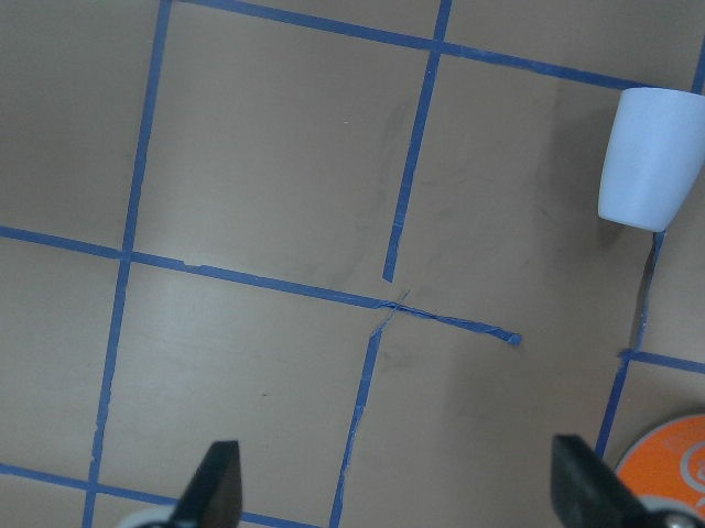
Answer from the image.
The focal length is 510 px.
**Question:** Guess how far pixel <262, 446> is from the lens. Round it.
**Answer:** 50 cm

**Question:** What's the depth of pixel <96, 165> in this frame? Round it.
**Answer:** 47 cm

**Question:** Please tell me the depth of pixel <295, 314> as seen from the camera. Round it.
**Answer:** 48 cm

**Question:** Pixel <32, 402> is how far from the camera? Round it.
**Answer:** 49 cm

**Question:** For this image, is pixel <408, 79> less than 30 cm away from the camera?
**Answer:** no

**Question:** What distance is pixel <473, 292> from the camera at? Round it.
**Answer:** 48 cm

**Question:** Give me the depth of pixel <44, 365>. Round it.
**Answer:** 49 cm

